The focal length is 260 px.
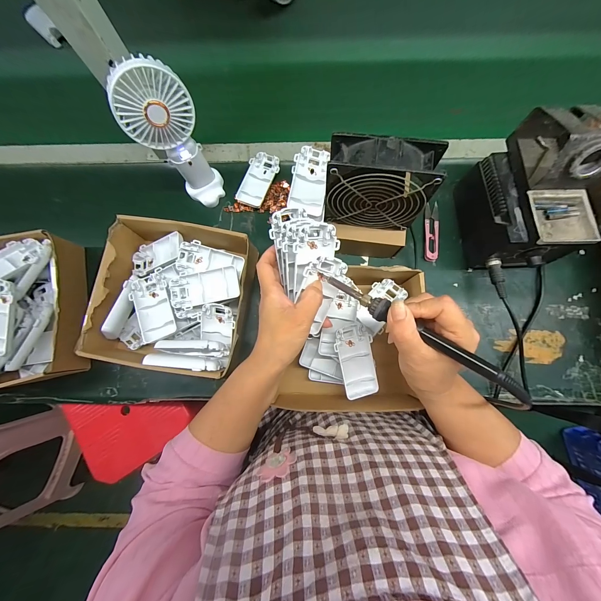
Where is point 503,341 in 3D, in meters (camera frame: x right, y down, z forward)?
(0.308, 0.063, 0.387)

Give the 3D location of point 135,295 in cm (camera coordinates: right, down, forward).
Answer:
(-23.0, -0.7, 35.5)

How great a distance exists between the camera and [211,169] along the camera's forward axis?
16.67 inches

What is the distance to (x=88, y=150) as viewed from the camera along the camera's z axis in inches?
17.76

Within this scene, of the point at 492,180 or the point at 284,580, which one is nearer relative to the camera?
the point at 284,580

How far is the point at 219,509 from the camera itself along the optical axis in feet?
0.751

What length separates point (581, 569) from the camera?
0.533ft

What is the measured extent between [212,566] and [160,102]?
0.445m

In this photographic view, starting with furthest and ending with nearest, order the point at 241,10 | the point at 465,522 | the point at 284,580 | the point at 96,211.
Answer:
the point at 241,10, the point at 96,211, the point at 465,522, the point at 284,580

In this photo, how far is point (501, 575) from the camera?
171 millimetres

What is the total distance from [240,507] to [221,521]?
0.018 meters

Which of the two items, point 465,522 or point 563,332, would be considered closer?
point 465,522

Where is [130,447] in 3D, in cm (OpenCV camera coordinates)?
(-44.1, 38.2, 66.5)

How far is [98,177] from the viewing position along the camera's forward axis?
448mm

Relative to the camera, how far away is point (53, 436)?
92.1cm

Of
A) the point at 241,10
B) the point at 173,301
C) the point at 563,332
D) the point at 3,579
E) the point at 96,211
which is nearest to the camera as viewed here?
the point at 173,301

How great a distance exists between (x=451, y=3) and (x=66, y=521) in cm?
214.4

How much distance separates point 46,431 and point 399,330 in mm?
1260

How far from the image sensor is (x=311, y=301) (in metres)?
0.263

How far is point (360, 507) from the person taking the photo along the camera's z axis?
0.218 meters

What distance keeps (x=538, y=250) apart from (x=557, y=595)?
354mm

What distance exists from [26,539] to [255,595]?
154.0cm

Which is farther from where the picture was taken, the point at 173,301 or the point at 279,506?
the point at 173,301
